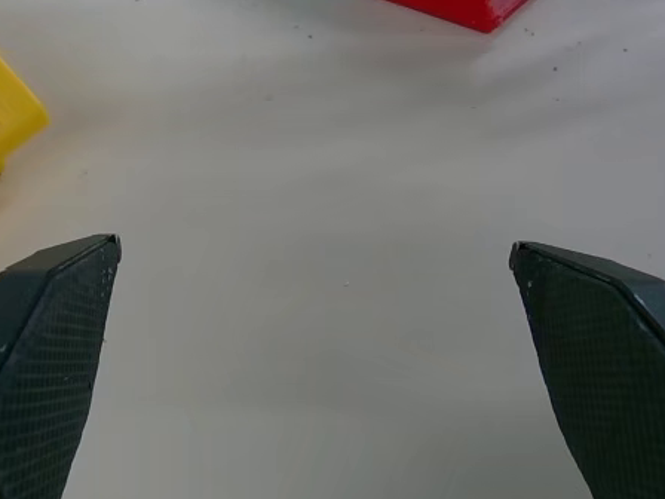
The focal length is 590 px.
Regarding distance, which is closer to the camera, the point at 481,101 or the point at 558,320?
the point at 558,320

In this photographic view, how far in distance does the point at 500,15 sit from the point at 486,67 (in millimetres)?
33

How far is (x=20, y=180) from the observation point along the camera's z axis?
22.1cm

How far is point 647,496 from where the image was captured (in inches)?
2.79

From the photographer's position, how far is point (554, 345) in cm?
9.3

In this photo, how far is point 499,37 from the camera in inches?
10.39

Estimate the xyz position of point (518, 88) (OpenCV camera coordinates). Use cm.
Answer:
(7.5, -6.5, 24.1)

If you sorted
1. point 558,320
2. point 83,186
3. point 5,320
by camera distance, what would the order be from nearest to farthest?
1. point 5,320
2. point 558,320
3. point 83,186

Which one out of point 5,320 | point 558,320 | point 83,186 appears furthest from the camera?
point 83,186

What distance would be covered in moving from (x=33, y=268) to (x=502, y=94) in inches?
8.12

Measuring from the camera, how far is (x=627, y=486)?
0.07 metres

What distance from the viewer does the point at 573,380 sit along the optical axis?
8.8cm

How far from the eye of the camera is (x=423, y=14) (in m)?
0.28

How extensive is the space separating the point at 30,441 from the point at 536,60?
247 mm

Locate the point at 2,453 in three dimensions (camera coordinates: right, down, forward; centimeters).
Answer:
(-3.4, 2.1, 5.9)

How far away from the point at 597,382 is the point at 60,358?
6.9 cm

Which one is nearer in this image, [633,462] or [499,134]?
[633,462]

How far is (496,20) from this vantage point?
0.26 meters

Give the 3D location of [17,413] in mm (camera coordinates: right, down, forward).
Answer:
(-34, 18, 62)

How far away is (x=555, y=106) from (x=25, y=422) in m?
0.22

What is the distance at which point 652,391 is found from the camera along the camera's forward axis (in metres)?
0.07

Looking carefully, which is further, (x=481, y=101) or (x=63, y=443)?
(x=481, y=101)

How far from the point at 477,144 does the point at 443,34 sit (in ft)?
0.25
